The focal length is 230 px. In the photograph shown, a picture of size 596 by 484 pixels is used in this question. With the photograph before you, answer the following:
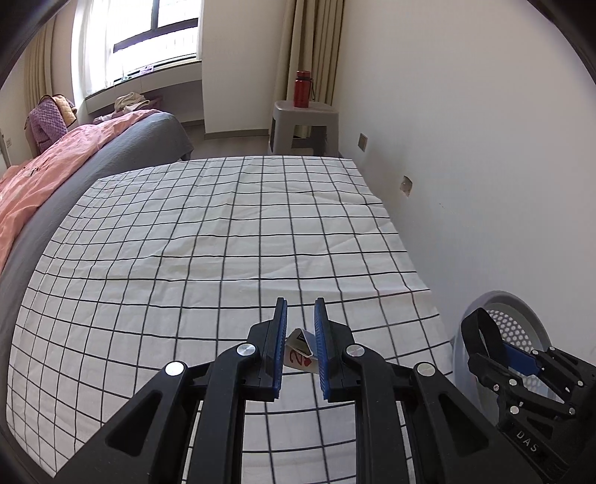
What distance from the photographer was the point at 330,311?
0.827 ft

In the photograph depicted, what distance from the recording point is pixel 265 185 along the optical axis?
421mm

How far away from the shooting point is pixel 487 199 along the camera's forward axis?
446 millimetres

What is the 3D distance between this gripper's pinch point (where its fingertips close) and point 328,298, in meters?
0.138

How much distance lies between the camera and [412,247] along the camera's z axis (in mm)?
823

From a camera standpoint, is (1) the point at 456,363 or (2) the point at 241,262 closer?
(1) the point at 456,363

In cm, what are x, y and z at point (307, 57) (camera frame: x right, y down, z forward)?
(6.1, -141.7, 119.0)

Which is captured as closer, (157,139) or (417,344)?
(417,344)

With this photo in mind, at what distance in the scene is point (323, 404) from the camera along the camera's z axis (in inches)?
7.11

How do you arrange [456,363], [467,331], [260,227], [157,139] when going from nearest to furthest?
[467,331], [456,363], [260,227], [157,139]

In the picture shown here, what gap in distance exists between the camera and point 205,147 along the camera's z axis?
1.593 meters

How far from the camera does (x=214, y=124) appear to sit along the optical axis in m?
1.671

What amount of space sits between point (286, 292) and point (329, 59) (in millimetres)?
1802

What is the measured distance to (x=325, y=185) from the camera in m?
0.430

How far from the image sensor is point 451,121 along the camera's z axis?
20.20 inches

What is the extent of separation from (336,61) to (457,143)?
1373 mm

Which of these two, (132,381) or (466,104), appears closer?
(132,381)

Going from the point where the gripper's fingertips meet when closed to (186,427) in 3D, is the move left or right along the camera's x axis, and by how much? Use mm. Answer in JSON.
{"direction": "left", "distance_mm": 36}

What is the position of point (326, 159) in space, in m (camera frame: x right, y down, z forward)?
(0.067, -0.231, 0.526)

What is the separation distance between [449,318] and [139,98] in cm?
271.2

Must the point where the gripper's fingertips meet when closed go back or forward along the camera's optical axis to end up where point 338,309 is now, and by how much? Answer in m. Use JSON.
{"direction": "forward", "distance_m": 0.123}

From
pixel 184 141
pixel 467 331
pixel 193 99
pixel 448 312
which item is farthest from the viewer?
pixel 193 99

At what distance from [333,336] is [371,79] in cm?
132.7

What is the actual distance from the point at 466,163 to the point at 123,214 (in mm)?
864

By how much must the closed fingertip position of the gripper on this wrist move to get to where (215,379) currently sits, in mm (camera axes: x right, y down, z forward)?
(-26, 5, -69)

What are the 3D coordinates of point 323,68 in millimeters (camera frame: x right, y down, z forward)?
(179, -1385, 1283)

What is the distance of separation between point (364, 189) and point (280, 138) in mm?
637
